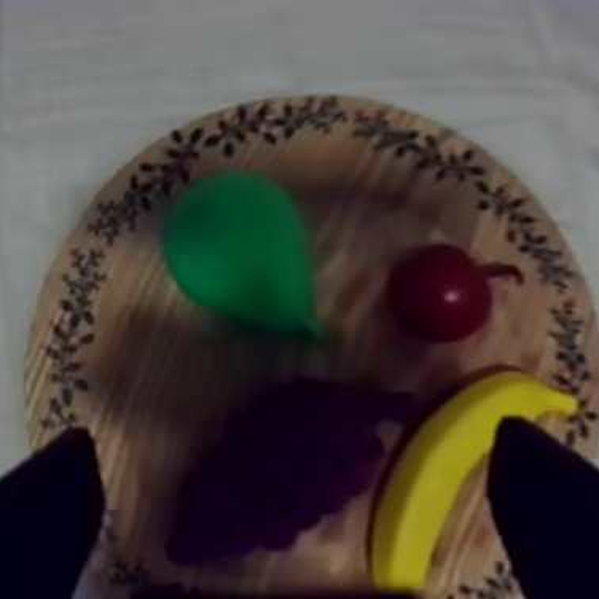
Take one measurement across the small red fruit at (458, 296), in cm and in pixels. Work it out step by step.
Actual size ≈ 4.7 cm
Endpoints: (411, 253), (485, 321)
Size in the image = √((485 - 411)² + (321 - 253)²) = 100 px
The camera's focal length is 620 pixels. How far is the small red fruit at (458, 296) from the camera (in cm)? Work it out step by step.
Distance = focal length × actual size / size in the image = 620 × 4.7 / 100 = 29.1 cm
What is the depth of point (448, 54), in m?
0.337
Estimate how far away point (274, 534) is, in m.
0.258
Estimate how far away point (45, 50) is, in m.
0.300
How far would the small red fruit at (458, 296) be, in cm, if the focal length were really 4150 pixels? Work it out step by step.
Distance = focal length × actual size / size in the image = 4150 × 4.7 / 100 = 195.1 cm
